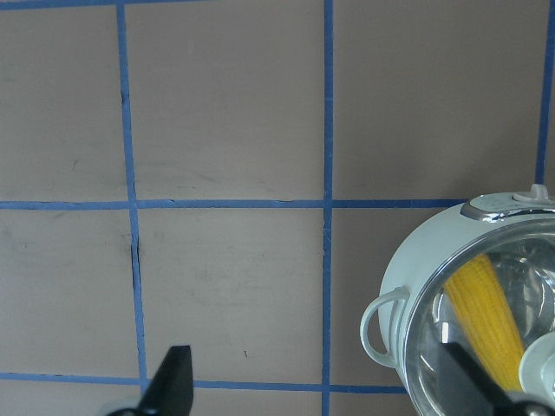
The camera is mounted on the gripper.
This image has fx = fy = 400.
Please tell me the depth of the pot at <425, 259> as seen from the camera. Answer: The camera sees the pot at <425, 259> at a depth of 37.1 centimetres.
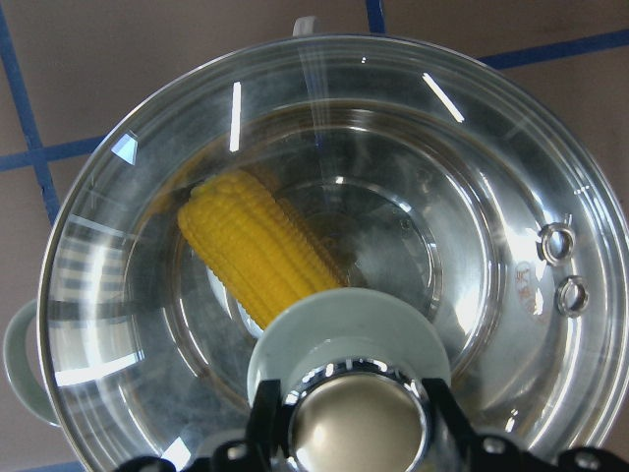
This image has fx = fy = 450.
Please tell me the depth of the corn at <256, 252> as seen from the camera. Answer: The camera sees the corn at <256, 252> at a depth of 22.3 centimetres.
